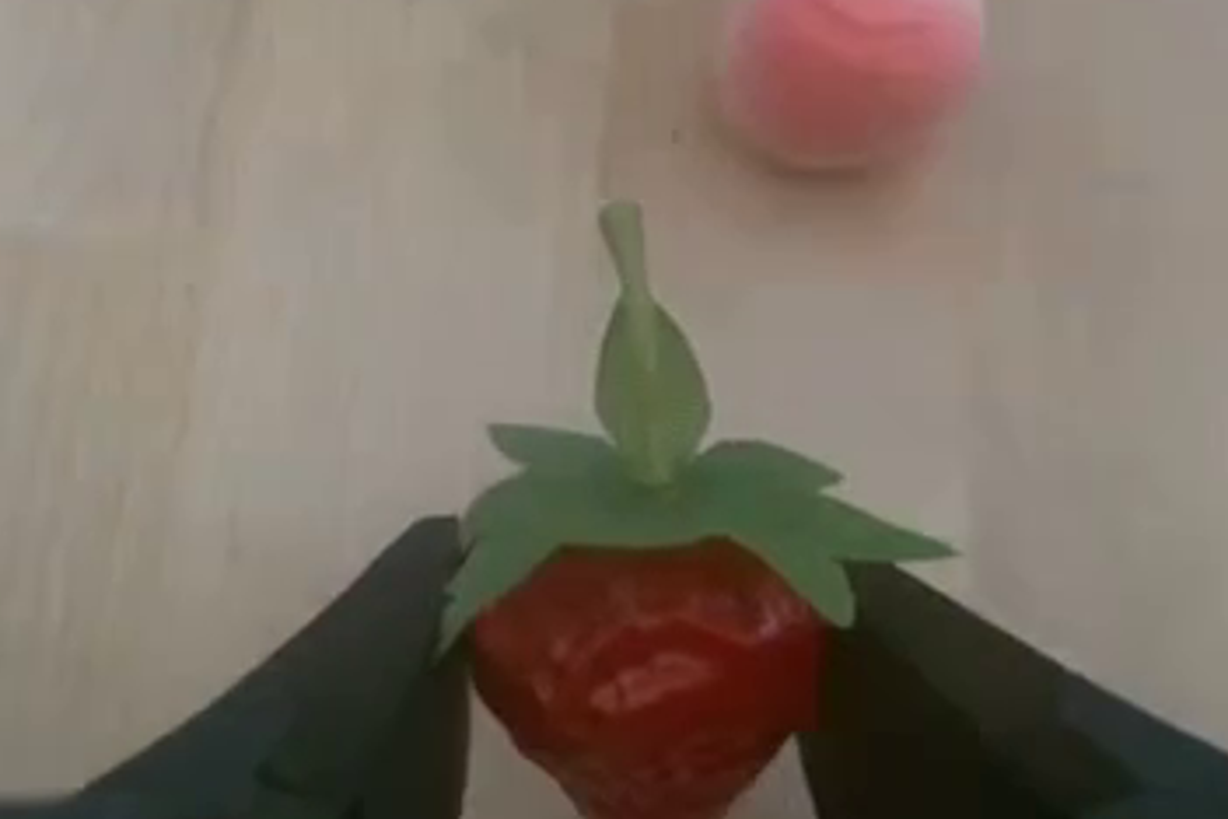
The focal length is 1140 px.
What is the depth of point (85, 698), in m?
0.133
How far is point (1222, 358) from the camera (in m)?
0.141
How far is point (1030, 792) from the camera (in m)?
0.060
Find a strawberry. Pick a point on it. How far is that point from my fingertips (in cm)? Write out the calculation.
Where the fingertips would meet: pixel (637, 596), depth ≈ 10.9 cm
Strawberry: pixel (652, 586), depth ≈ 8.4 cm
Forward = object depth - fingertip depth = 8.4 - 10.9 = -2.5 cm
Right of the fingertips ≈ -0.1 cm
Down from the fingertips ≈ -0.5 cm
Distance = √(forward² + right² + down²) = √((-2.5)² + (-0.1)² + (-0.5)²) = 2.6 cm
